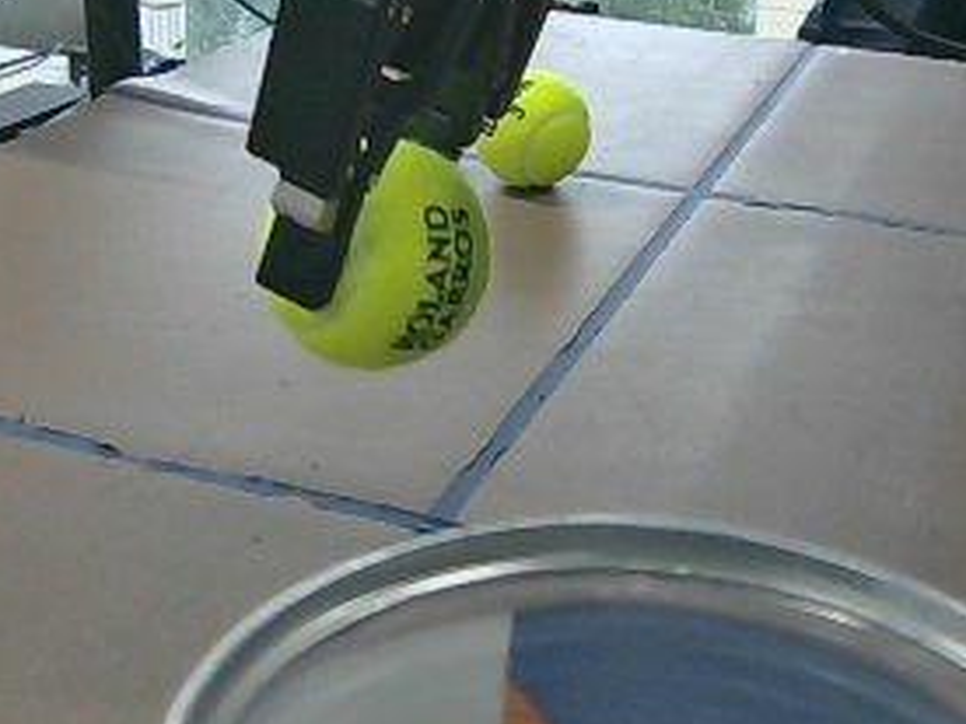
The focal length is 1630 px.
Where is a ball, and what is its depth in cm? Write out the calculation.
Pixel: (411, 281)
Edges: (325, 357), (472, 188)
Size in the image = sqrt((472 - 325)**2 + (357 - 188)**2) = 224 px
True size ~ 6.6 cm
Depth = focal length * true size / size in the image = 1630 * 6.6 / 224 = 48.0 cm
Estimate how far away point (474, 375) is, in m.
0.703
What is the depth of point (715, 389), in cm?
69.8
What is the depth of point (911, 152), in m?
1.041
